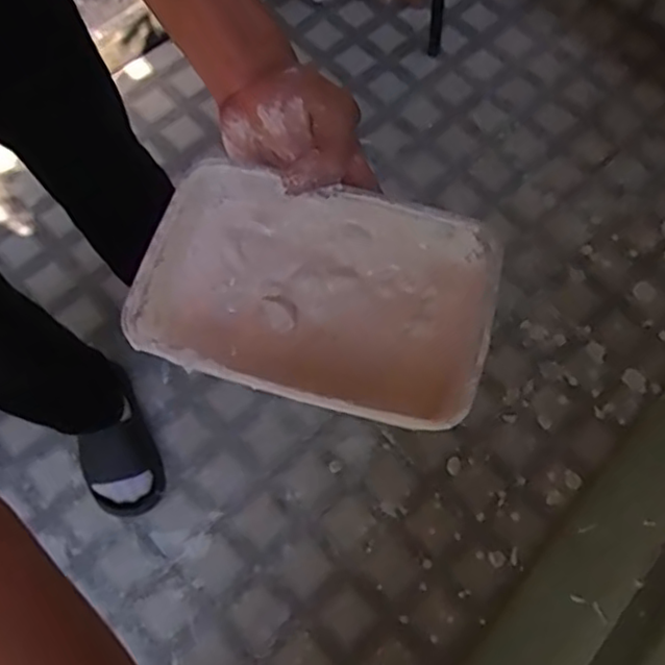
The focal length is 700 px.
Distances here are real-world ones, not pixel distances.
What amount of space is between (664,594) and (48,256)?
1149 millimetres

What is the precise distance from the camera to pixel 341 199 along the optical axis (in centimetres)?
36.3

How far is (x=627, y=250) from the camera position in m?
1.358

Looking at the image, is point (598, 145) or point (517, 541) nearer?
point (517, 541)

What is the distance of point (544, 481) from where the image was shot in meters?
1.199

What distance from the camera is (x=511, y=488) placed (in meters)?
1.190

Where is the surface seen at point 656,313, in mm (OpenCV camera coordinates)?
(608, -36, 1311)

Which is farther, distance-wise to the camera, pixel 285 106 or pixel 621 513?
pixel 621 513

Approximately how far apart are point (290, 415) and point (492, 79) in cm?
87.3

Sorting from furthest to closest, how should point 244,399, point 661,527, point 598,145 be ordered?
point 598,145
point 244,399
point 661,527

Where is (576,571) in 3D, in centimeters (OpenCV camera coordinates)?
(38.1, 37.3, 108.9)

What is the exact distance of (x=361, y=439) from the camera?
1.219m

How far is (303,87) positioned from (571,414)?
3.371 feet

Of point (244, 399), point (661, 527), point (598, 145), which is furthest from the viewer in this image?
point (598, 145)

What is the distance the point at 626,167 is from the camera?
1439 mm

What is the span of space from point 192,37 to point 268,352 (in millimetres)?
190

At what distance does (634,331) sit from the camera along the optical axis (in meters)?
1.292

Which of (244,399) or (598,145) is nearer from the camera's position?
(244,399)

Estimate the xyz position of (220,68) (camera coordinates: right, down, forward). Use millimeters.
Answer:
(-64, -150, 395)

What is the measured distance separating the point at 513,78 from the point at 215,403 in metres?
0.958

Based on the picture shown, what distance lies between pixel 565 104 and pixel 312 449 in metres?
0.922

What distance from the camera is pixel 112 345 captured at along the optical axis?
1.268m

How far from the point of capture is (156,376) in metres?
1.229
